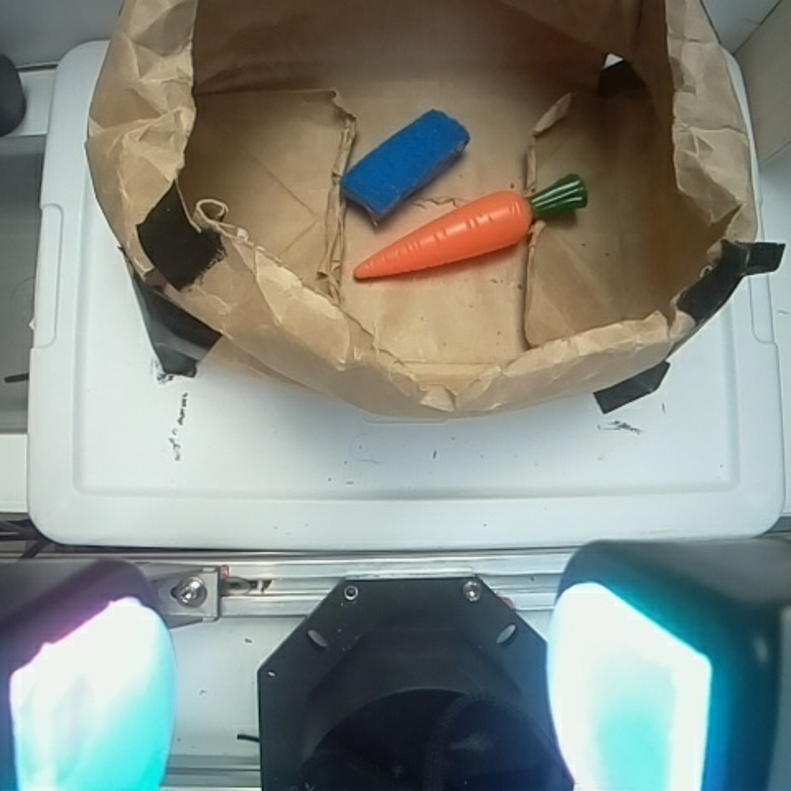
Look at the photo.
Prompt: I'm curious how wide the blue sponge seen at (409, 160) is.
A. 3 cm
B. 13 cm
C. 6 cm
D. 1 cm
Response: A. 3 cm

Prompt: What's the range from the camera to the blue sponge seen at (409, 160)?
A. 81 cm
B. 17 cm
C. 48 cm
D. 28 cm
Response: D. 28 cm

